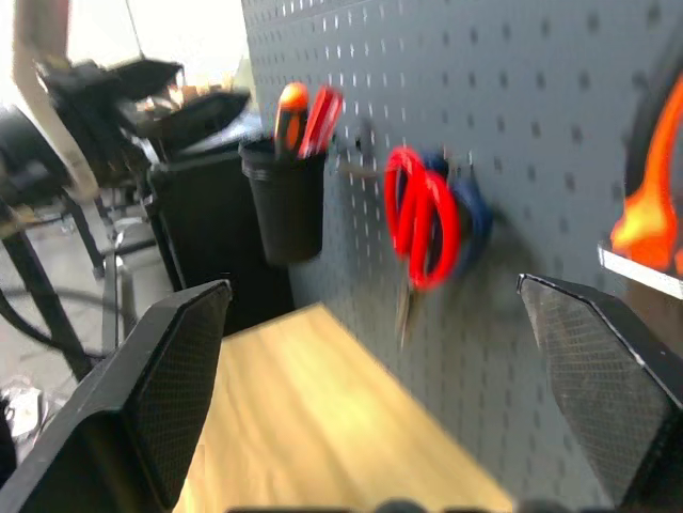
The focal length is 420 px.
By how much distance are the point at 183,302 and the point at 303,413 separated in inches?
16.92

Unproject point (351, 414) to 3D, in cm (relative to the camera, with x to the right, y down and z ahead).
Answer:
(1.6, 17.5, 46.7)

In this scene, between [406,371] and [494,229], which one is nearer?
[494,229]

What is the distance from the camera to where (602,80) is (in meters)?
0.188

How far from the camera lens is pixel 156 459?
6.6 cm

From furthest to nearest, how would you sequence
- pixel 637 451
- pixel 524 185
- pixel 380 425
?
pixel 380 425
pixel 524 185
pixel 637 451

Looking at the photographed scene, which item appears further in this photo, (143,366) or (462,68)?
(462,68)

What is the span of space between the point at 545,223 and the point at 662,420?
0.646 feet

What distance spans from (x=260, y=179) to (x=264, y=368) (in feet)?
0.914

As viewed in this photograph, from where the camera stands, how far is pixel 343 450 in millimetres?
427

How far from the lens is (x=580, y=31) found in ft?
0.630

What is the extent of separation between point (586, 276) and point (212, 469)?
39.1 cm

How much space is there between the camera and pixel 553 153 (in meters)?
0.222

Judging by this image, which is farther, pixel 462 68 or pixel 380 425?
pixel 380 425

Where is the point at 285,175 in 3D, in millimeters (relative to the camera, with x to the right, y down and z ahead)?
(-47, -73, 380)

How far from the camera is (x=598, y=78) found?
19.0cm

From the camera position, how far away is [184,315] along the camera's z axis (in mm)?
79

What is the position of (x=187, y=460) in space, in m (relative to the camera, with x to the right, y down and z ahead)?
(-0.028, 0.037, 0.077)

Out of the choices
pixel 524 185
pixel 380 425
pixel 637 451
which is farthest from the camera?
pixel 380 425

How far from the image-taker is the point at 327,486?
0.393m

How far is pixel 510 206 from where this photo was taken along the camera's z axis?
0.258m

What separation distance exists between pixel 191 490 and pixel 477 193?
38.3 centimetres

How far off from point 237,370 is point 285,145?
0.322 m
